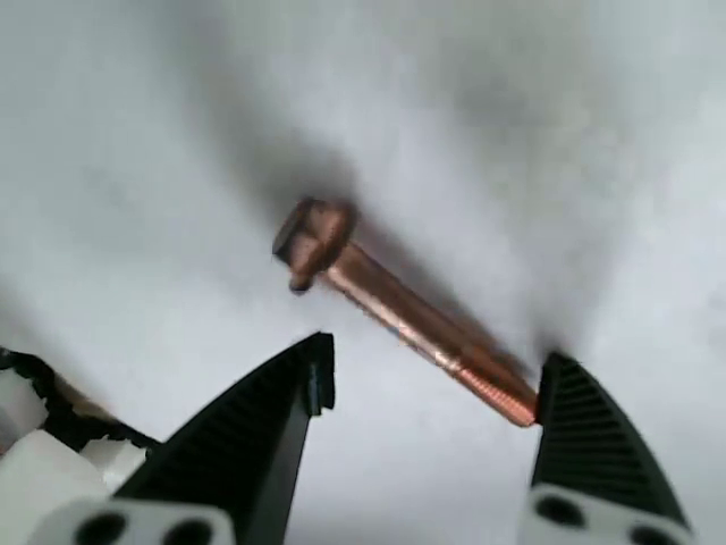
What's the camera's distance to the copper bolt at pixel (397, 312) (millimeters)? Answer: 116 millimeters
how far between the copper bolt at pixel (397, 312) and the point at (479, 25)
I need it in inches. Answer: 2.4 inches
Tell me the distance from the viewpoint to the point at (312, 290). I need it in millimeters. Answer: 129 millimeters
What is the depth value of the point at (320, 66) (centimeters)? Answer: 9.0 centimeters
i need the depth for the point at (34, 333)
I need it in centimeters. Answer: 19.9 centimeters
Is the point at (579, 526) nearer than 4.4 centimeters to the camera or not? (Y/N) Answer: N
